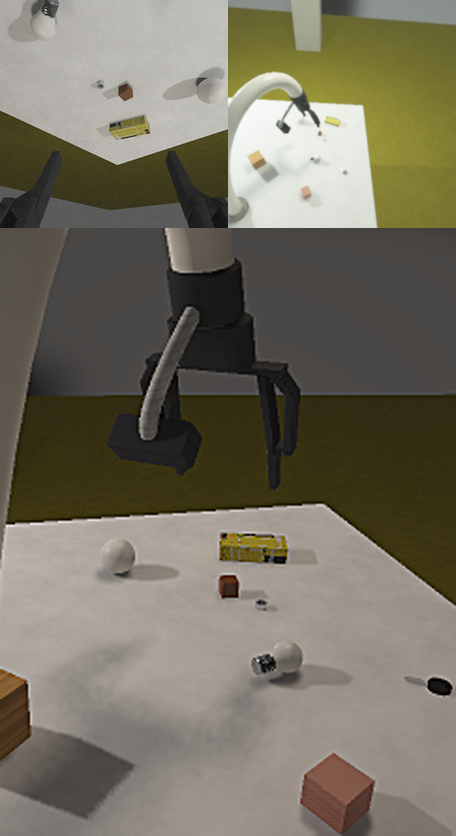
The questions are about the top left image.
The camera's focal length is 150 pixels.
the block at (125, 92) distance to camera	0.269m
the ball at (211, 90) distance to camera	0.237m
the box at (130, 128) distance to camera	0.347m
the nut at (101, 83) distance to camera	0.273m
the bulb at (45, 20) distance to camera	0.181m
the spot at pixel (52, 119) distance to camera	0.372m
